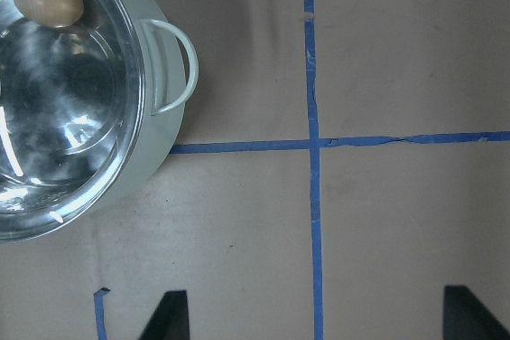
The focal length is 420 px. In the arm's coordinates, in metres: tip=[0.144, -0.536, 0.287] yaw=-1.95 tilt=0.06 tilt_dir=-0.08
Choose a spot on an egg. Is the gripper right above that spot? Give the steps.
Egg: at (46, 0)
Spot straight below the gripper: (298, 184)
Error right in the image ≈ -0.214 m
Error up in the image ≈ 0.176 m
Image right, in the arm's axes = (cos(yaw), sin(yaw)) = (cos(-1.95), sin(-1.95)) = (-0.370, -0.929)
Image up, in the arm's axes = (-sin(yaw), cos(yaw)) = (0.929, -0.370)
Move = error right · image right + error up · image up = -0.214 · (-0.370, -0.929) + 0.176 · (0.929, -0.370) = (0.243, 0.134) m
Goal = tip + move = (0.144, -0.536) + (0.243, 0.134) = (0.387, -0.402) m
Length of the move = √(0.243² + 0.134²) = 0.277 m
Lined up (within 0.02 m)? 0.277 ≥ 0.02, so no
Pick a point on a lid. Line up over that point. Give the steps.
Lid: at (68, 72)
Spot straight below the gripper: (298, 184)
Error right in the image ≈ -0.216 m
Error up in the image ≈ 0.118 m
Image right, in the arm's axes = (cos(yaw), sin(yaw)) = (cos(-1.95), sin(-1.95)) = (-0.370, -0.929)
Image up, in the arm's axes = (-sin(yaw), cos(yaw)) = (0.929, -0.370)
Move = error right · image right + error up · image up = -0.216 · (-0.370, -0.929) + 0.118 · (0.929, -0.370) = (0.190, 0.157) m
Goal = tip + move = (0.144, -0.536) + (0.190, 0.157) = (0.334, -0.379) m
Length of the move = √(0.190² + 0.157²) = 0.246 m
Lined up before moving (within 0.02 m)? 0.246 ≥ 0.02, so no
